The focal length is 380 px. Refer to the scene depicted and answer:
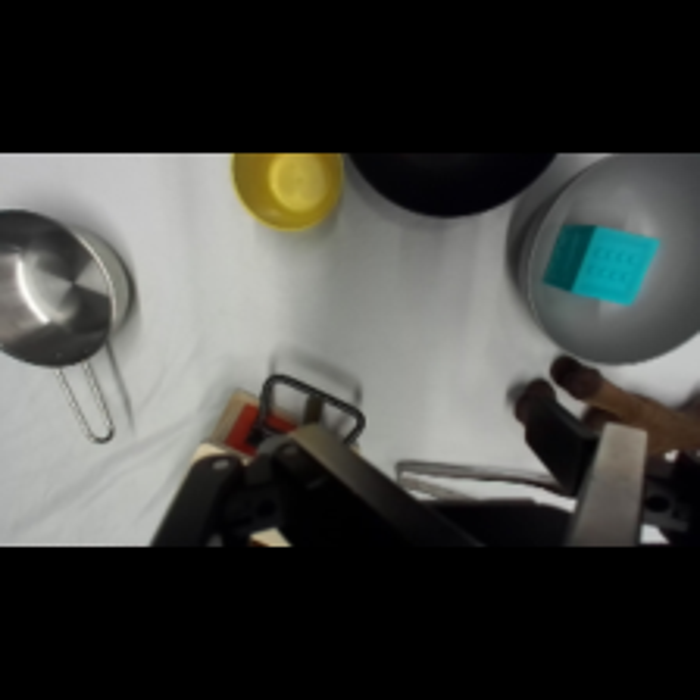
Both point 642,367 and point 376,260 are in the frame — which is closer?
point 376,260

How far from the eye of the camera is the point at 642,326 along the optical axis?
374mm

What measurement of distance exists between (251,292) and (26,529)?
0.412 metres

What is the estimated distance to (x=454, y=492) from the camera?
17.86 inches

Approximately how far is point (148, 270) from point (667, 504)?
0.404 m

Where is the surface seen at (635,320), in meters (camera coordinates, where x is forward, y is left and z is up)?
(0.377, -0.284, 0.034)

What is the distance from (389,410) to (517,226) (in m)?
0.226

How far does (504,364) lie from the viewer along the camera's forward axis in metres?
0.403

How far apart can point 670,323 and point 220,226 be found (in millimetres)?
438

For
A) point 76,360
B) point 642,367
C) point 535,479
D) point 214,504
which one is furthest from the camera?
point 535,479

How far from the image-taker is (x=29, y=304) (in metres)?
0.367

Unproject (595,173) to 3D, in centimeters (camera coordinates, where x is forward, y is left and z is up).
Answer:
(33.8, -21.8, 16.3)

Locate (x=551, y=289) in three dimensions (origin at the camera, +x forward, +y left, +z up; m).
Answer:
(0.374, -0.198, 0.065)

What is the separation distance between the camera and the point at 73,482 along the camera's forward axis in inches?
17.28

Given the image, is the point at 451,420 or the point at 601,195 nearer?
the point at 601,195

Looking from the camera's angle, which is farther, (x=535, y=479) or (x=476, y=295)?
(x=535, y=479)

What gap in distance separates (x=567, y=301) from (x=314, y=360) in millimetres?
263

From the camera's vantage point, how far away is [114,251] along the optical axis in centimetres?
35.7

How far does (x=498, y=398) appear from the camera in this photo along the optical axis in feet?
1.364

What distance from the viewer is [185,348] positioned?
1.282ft

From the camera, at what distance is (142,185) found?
342mm

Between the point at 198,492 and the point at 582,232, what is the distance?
0.362 meters

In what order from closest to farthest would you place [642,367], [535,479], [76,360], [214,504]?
[214,504]
[76,360]
[642,367]
[535,479]
